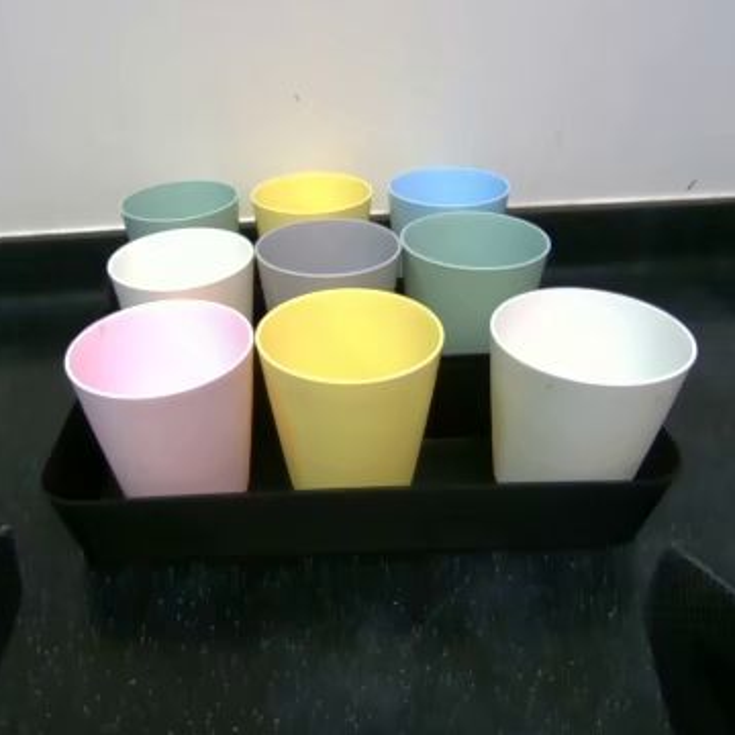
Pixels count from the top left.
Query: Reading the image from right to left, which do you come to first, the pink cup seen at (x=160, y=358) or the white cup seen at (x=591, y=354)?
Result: the white cup
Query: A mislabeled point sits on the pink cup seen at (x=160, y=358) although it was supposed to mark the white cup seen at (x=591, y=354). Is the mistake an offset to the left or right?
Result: left
